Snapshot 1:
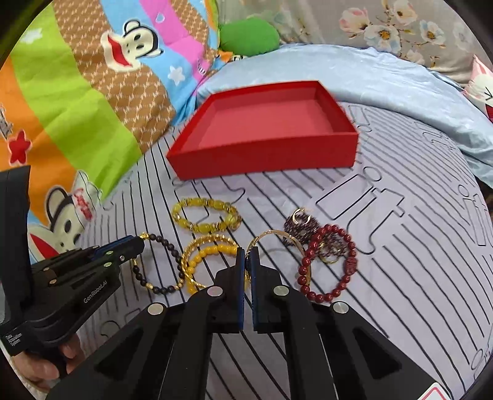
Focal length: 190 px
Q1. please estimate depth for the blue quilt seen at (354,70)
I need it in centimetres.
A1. 39.7cm

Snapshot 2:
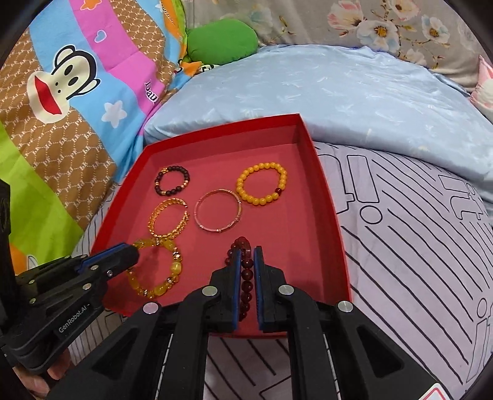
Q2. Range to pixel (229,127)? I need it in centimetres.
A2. 24.4cm

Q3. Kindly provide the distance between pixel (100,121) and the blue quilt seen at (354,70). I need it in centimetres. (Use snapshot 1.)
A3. 68.3cm

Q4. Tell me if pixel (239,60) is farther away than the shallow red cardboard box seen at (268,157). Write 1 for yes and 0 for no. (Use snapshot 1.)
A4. 1

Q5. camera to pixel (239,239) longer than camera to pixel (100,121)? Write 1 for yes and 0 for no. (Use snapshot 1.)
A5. 0

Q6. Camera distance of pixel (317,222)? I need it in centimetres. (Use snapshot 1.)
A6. 17.5cm

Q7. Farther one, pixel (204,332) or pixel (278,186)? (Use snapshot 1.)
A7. pixel (278,186)

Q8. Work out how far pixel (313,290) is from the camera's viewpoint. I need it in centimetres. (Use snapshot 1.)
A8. 14.3cm

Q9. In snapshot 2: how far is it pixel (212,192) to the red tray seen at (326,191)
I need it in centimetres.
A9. 13.9cm

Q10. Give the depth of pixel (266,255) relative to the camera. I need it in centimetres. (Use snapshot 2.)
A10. 16.9cm

